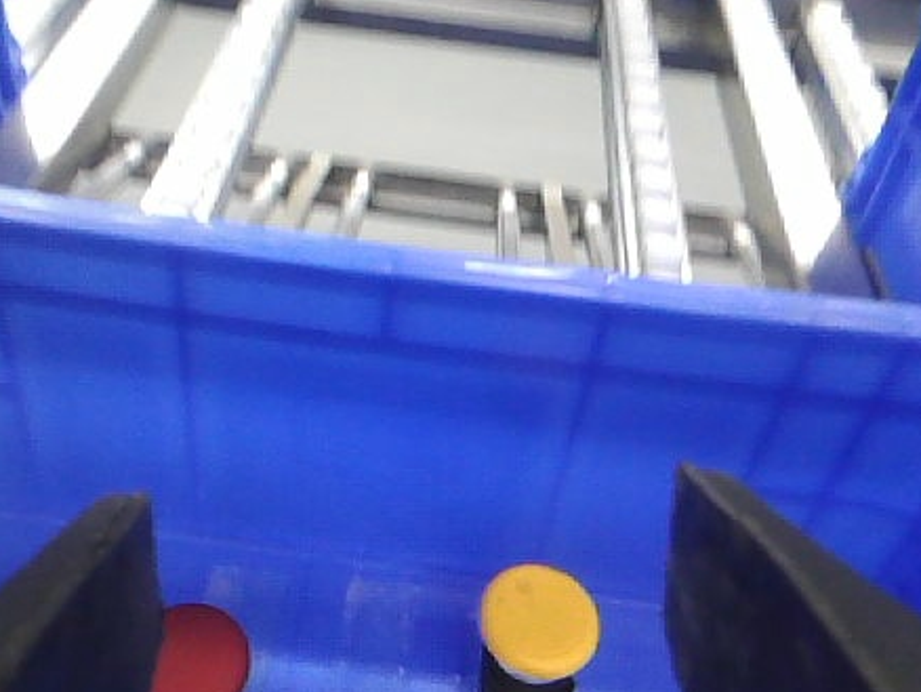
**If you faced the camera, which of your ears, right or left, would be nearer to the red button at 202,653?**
right

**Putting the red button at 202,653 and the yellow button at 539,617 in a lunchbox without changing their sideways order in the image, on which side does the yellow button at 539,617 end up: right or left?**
right

